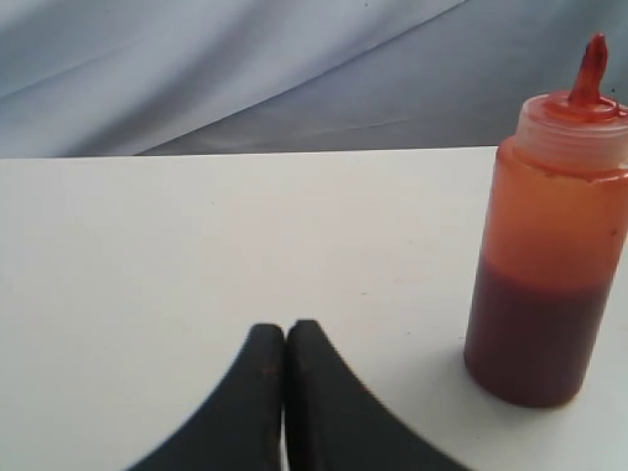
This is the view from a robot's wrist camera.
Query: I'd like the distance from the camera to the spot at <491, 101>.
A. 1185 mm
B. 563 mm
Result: A
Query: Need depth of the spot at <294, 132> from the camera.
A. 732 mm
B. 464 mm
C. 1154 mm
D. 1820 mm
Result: C
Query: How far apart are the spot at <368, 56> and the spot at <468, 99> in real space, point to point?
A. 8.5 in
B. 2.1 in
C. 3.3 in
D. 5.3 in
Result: A
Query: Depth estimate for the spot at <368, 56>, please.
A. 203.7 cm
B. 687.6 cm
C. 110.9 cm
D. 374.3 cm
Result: C
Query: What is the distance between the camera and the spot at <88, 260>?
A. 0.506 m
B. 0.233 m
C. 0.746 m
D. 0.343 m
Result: A
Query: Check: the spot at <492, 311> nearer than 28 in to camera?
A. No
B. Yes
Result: B
